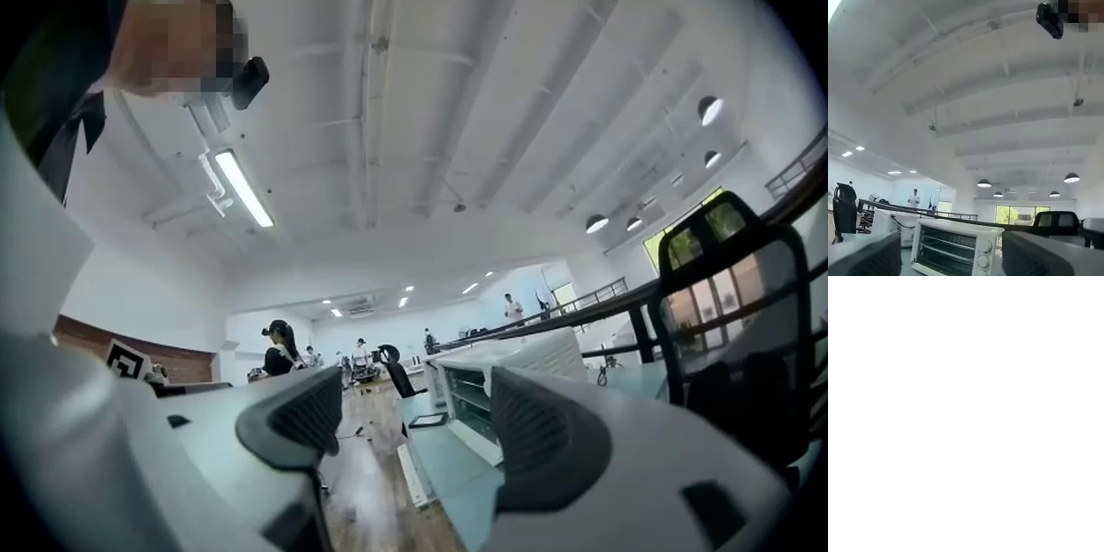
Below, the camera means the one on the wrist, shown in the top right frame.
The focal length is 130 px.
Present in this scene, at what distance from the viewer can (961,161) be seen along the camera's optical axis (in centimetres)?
612.4

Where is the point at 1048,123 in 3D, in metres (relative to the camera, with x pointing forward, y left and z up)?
(3.738, -2.412, 0.507)

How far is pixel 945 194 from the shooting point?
16.344 ft

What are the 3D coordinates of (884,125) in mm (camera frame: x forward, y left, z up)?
(3004, 1996, 394)

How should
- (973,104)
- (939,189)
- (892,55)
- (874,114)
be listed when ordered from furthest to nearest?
(939,189)
(973,104)
(874,114)
(892,55)

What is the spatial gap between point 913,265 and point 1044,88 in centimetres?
361.8

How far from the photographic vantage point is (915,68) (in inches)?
93.08

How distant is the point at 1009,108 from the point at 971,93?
1193 mm

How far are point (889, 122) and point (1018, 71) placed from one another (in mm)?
3161

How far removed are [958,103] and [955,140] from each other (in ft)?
5.872

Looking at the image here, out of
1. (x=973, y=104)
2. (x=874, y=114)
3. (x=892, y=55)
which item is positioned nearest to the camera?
(x=892, y=55)

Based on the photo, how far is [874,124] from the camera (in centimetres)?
274.4

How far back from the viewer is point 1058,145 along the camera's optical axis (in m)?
4.223

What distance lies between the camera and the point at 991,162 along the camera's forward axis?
19.156 ft

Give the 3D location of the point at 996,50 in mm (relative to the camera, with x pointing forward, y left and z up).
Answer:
(2263, -550, 1567)

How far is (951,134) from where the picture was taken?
14.798ft

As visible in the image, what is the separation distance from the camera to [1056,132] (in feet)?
12.961

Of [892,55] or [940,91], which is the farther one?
[940,91]

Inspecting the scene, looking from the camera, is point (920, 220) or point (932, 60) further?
point (932, 60)

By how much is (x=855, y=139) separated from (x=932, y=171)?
267.8cm

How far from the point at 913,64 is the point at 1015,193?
19.896 ft

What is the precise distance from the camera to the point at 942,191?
5049 millimetres

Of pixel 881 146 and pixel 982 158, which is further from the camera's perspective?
pixel 982 158
